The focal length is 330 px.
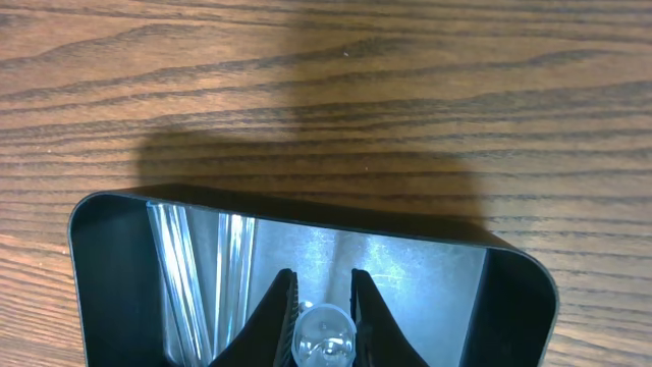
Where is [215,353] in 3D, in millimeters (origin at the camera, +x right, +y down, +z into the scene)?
(-61, 93, 186)

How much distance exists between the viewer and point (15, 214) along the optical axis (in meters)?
0.19

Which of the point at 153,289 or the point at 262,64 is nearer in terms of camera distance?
the point at 262,64

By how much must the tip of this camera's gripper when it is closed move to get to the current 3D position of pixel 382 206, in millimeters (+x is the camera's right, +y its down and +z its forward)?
(27, -21, 55)

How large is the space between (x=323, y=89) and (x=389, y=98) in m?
0.03

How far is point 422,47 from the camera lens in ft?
0.46

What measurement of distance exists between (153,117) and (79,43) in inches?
2.03

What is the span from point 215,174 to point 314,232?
0.184 ft

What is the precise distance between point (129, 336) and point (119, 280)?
3.3 cm

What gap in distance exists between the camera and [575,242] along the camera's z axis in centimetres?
14.9

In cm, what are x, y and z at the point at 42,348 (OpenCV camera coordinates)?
(-18.2, 10.4, 21.4)

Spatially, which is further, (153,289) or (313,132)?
(153,289)

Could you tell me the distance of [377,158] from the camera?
15.0 cm

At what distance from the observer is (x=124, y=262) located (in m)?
0.16

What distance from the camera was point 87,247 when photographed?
0.457 feet

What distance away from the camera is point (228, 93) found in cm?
15.3

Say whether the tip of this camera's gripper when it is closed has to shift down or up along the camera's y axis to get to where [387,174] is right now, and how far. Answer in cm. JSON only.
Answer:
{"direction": "up", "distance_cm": 3.6}

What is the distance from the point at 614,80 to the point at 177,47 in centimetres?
18.7

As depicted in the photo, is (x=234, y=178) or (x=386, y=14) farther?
(x=234, y=178)

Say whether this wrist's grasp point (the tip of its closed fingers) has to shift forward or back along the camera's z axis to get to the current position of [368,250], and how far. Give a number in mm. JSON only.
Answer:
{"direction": "forward", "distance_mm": 62}

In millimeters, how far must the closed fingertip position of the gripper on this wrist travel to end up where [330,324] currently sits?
21

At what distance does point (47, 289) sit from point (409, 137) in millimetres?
229

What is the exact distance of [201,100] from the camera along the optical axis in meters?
0.16

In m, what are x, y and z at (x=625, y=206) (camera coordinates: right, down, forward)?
(0.130, 0.009, 0.143)

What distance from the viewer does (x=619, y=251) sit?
148 mm
